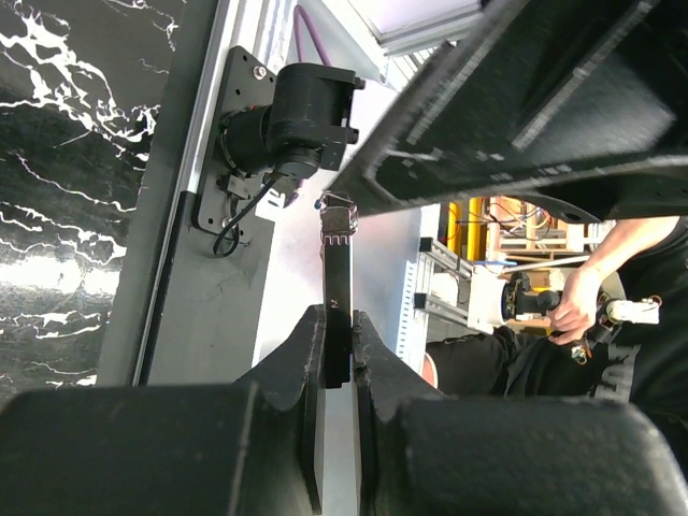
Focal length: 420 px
> Does the spot at <246, 210> appear deeper in the image than the spot at <511, 37>?
Yes.
> How far does the spot at <130, 118> lie from the point of view of this shot? Report lengths in inches. Use a full sentence.
The estimated depth of the spot at <130, 118> from the camera is 13.9 inches.
> What's the spatial distance between the spot at <246, 210> and the spot at <493, 130>? Report lengths in inches. Use a full sentence.
The estimated distance from the spot at <493, 130> to the spot at <246, 210> is 12.9 inches.
> How far is the spot at <442, 288> beyond the spot at <493, 130> as seen from the camera? Report lengths in inches. Use a full sentence.
The depth of the spot at <442, 288> exceeds that of the spot at <493, 130> by 32.3 inches.
> What's the depth to the spot at <188, 65>? Report lengths in inches. Use a full sentence.
The depth at the spot at <188, 65> is 16.0 inches.
